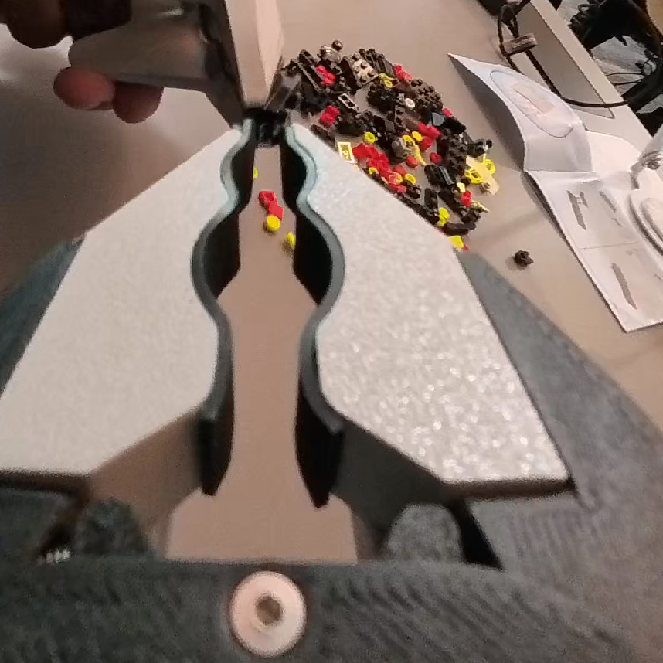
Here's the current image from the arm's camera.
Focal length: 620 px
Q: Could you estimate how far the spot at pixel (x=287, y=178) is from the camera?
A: 12.4 cm
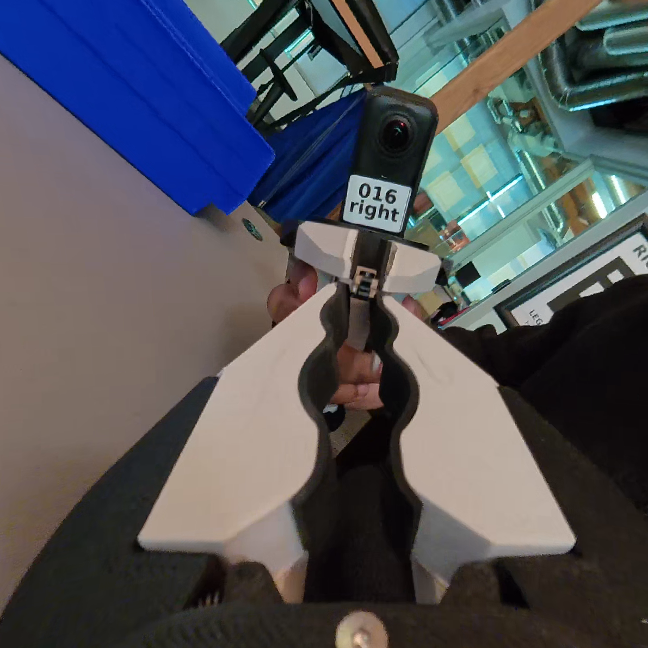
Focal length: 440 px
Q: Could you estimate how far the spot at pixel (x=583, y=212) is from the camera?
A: 416.4 cm
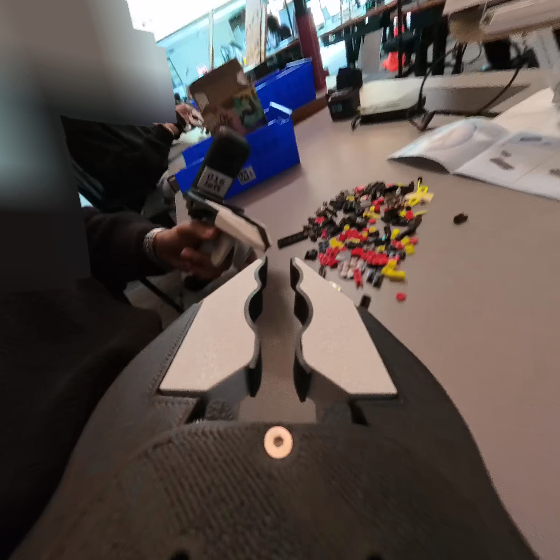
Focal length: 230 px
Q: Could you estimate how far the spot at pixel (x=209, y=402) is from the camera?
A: 6.2 cm
